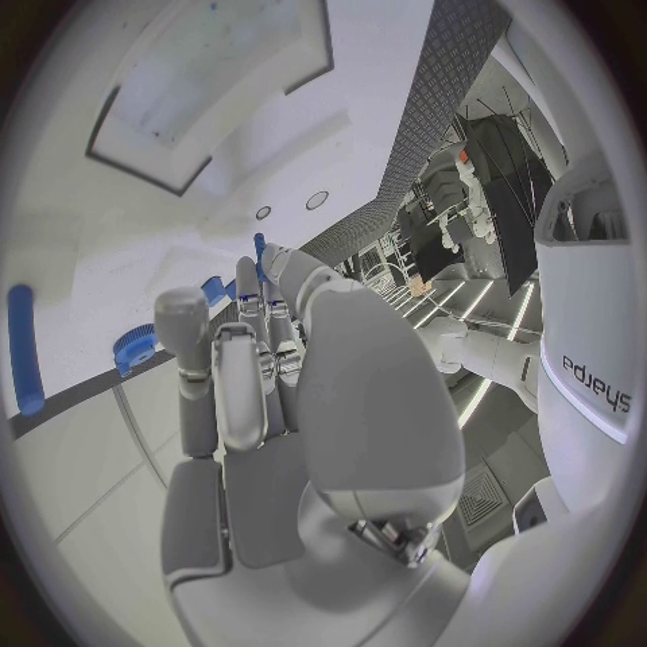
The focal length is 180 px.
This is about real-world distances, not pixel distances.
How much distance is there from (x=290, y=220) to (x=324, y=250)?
0.640 feet

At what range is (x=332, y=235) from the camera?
0.293 meters

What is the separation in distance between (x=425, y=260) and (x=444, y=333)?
2.601 metres

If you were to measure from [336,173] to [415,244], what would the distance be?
110.63 inches

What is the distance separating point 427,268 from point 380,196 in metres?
2.821

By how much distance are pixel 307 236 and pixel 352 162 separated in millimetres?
106

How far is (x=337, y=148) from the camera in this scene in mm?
103

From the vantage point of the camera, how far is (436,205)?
118.3 centimetres

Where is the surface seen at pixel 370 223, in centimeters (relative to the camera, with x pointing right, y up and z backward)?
(10.8, 16.6, -34.5)

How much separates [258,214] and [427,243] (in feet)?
9.633

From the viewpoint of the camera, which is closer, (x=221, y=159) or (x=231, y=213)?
(x=221, y=159)

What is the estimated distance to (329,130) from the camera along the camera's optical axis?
0.084 meters

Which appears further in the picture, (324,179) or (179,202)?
(324,179)

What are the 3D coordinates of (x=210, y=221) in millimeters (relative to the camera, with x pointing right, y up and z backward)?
(-68, 52, -96)

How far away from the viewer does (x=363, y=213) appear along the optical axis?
273mm

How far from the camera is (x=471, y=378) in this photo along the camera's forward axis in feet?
8.141

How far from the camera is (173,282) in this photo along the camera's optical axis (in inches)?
4.77

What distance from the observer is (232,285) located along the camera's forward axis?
7.62 inches

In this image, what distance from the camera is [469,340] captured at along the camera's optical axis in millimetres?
361

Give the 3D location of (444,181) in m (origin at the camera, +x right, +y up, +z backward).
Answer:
(1.019, 0.918, -1.078)

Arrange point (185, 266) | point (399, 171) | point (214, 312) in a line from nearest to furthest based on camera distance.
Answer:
point (185, 266) → point (399, 171) → point (214, 312)

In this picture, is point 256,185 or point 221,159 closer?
point 221,159

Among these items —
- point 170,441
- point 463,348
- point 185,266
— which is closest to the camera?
point 185,266
